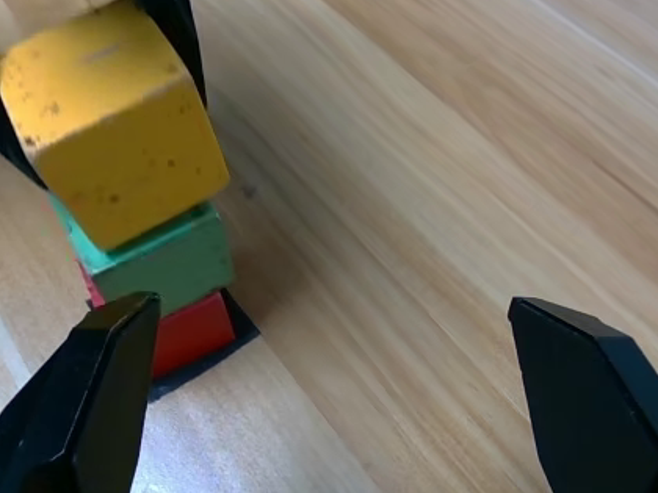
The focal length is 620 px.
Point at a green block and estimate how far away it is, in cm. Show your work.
Position in the image: (177, 262)
Edge pixels: (76, 257), (230, 259)
Span in pixels = √((230 - 76)² + (259 - 257)²) = 154 px
Physical span ≈ 4.7 cm
Depth = focal length · physical span / span in pixels = 620 · 4.7 / 154 = 18.9 cm
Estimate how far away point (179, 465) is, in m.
0.220
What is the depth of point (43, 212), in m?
0.277
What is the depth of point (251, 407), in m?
0.229
